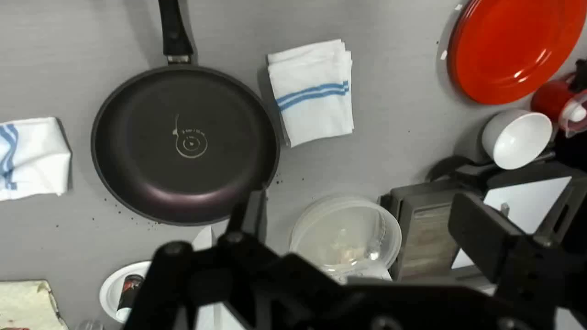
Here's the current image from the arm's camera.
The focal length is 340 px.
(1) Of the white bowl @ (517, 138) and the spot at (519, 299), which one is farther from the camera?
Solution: the white bowl @ (517, 138)
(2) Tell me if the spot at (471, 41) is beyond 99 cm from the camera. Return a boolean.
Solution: false
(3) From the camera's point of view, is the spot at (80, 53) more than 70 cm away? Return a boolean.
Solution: false
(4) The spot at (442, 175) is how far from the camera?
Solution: 76.7 cm
